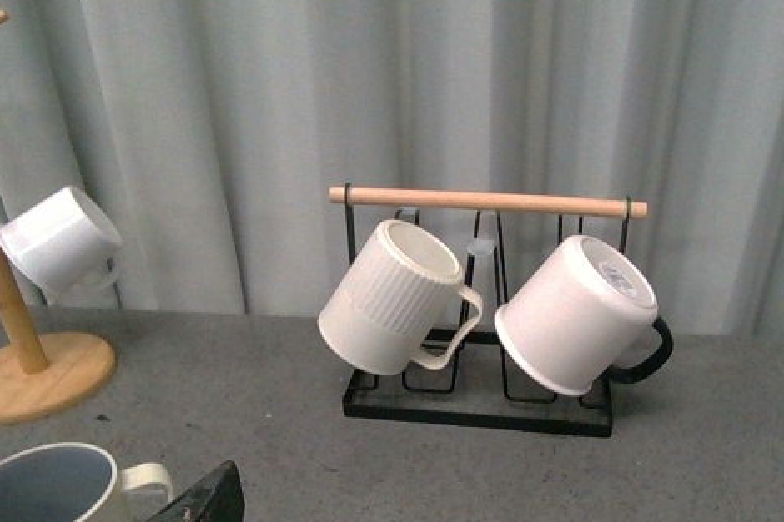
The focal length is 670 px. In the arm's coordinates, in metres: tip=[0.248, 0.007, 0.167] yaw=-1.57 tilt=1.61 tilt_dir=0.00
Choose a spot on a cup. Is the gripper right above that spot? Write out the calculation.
Cup: pixel (44, 512)
Spot straight below the gripper: below the picture
Error right in the picture ≈ -0.252 m
Error up in the picture ≈ 0.214 m
Picture right, in the arm's axes = (cos(yaw), sin(yaw)) = (cos(-1.57), sin(-1.57)) = (0.001, -1.000)
Picture up, in the arm's axes = (-sin(yaw), cos(yaw)) = (1.000, 0.001)
Move = error right × picture right + error up × picture up = -0.252 × (0.001, -1.000) + 0.214 × (1.000, 0.001) = (0.214, 0.252) m
Goal = tip + move = (0.248, 0.007) + (0.214, 0.252) = (0.462, 0.259) m
Distance to move = √(0.214² + 0.252²) = 0.331 m
Lined up (within 0.02 m)? 0.331 ≥ 0.02, so no
